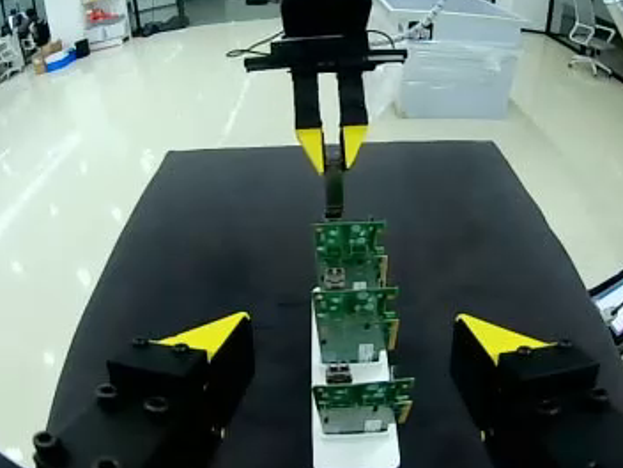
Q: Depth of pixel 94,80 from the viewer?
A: About 3.64 m
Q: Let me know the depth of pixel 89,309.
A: About 0.45 m
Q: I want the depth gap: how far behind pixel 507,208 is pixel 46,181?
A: About 1.60 m
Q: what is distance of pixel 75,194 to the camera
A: About 2.03 m
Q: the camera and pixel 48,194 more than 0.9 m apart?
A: Yes
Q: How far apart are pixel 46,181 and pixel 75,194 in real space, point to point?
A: About 0.42 m
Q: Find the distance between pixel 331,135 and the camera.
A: About 2.27 m
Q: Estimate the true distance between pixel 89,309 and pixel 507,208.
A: About 0.66 m
